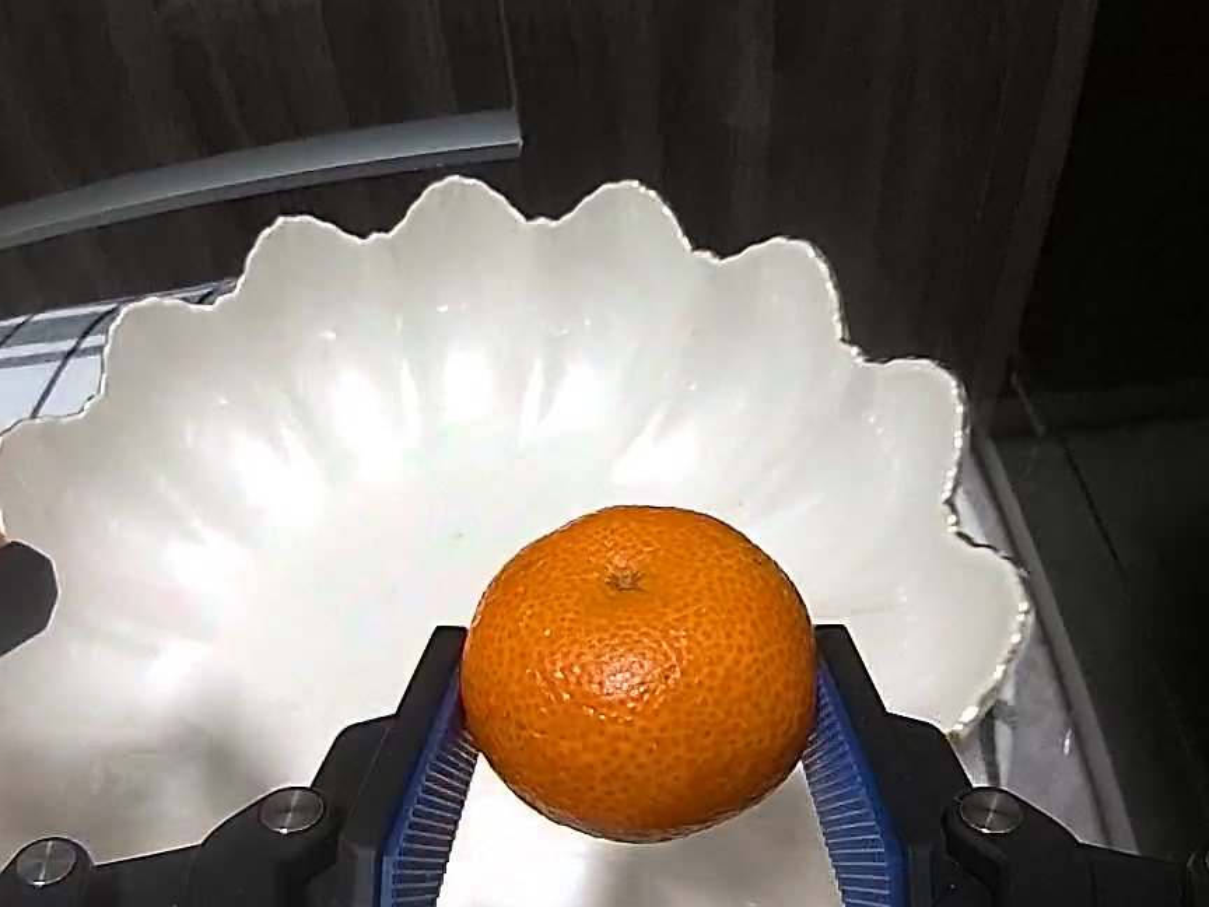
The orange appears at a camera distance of 92 mm.
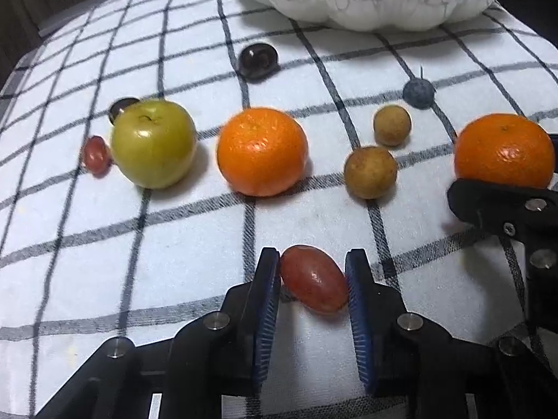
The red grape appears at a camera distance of 112 mm.
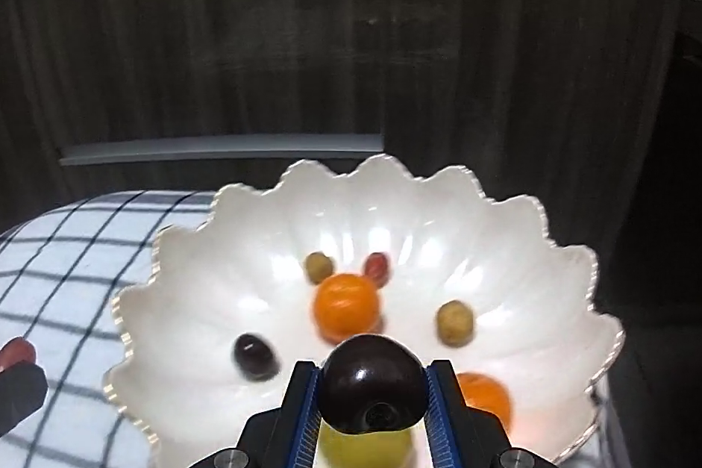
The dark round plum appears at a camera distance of 107 mm.
